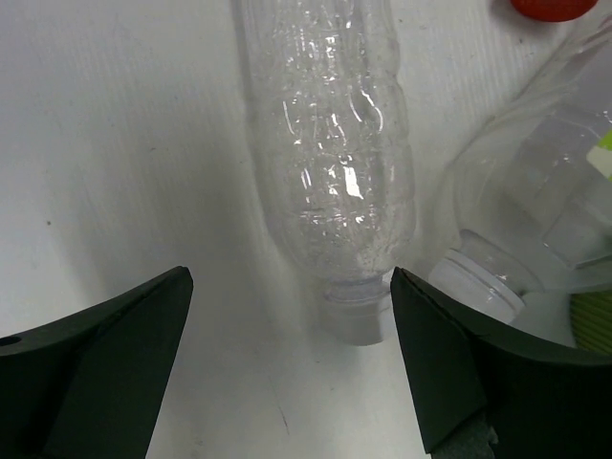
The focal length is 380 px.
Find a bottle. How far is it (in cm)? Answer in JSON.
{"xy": [328, 102], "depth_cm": 20.0}
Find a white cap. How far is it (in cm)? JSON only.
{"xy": [457, 276], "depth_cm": 15.7}
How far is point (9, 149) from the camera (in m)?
0.196
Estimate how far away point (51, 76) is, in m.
0.192
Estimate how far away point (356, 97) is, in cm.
20.0
